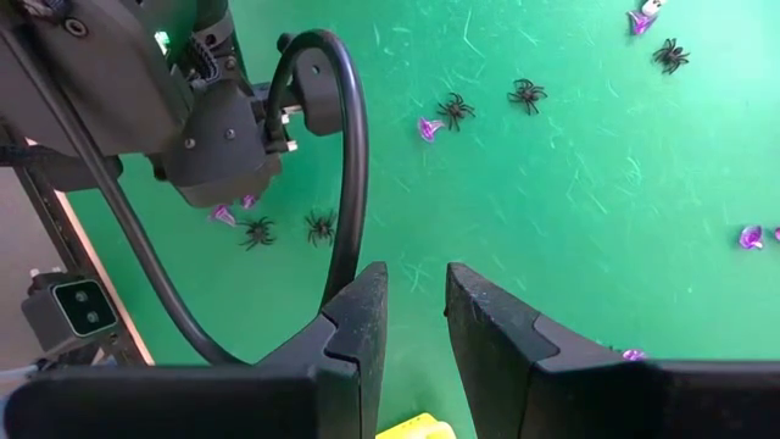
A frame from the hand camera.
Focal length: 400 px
Q1. how much sideways and how much vertical for the gripper to target the small purple trinket @ (429, 127)
Tell me briefly.
A1. Roughly 26 millimeters to the right and 6 millimeters up.

Q2. How much more forward travel do the fingers need to be level with the black spider @ (456, 109)? Tell me briefly.
A2. 269 millimeters from the fingertips.

Q3. Would moving the gripper 200 millimeters in its pointing direction leave it still before the small purple trinket @ (429, 127)?
A3. Yes.

Q4. What would it take, sideways and vertically, for the arm to point at the black spider @ (456, 109)? Tell me briefly.
A4. You'd go 50 millimeters to the right and 21 millimeters up.

